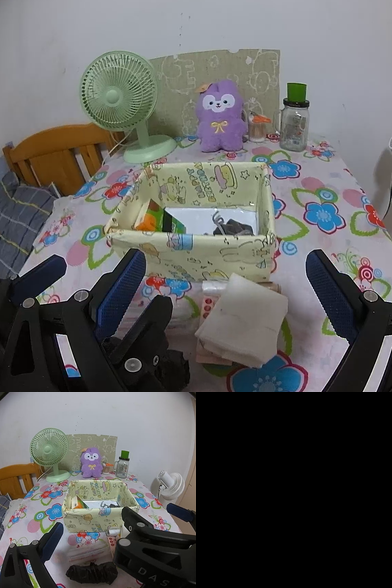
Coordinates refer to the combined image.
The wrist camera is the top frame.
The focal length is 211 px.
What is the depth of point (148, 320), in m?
0.073
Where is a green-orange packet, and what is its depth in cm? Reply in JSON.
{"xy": [153, 220], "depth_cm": 26.9}
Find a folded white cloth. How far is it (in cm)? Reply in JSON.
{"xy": [244, 321], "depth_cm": 16.7}
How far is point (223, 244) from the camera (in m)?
0.200
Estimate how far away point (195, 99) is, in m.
0.628
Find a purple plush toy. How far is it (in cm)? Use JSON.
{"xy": [222, 116], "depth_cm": 54.0}
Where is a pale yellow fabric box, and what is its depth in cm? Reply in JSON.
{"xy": [192, 256], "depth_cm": 21.6}
